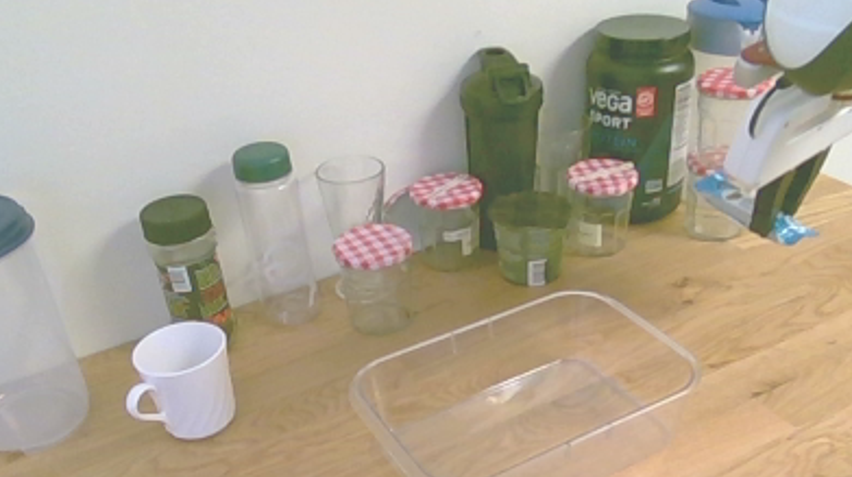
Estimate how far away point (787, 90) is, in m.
0.658
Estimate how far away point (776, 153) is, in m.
0.682
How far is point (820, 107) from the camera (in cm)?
68.1
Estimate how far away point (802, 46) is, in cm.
53.3
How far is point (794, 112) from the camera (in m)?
0.656
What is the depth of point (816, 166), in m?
0.772
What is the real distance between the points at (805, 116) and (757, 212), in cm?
13.7
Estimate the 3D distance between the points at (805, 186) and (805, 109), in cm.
13.6
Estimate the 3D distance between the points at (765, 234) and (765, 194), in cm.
4.6
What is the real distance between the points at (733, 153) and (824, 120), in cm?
8.5
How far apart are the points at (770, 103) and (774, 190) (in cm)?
12.8
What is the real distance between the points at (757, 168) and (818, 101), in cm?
6.8
